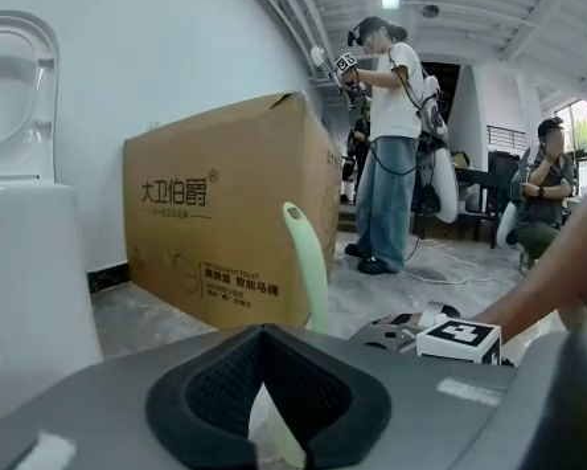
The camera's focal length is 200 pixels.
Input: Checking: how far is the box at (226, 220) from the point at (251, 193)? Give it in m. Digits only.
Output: 0.099
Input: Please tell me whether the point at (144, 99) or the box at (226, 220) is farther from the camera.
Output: point at (144, 99)
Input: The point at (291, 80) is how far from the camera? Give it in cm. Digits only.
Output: 218.9
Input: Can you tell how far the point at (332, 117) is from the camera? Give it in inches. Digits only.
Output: 160.3
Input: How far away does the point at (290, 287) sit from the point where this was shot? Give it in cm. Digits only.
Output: 46.4
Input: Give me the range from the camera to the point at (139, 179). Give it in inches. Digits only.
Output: 23.3
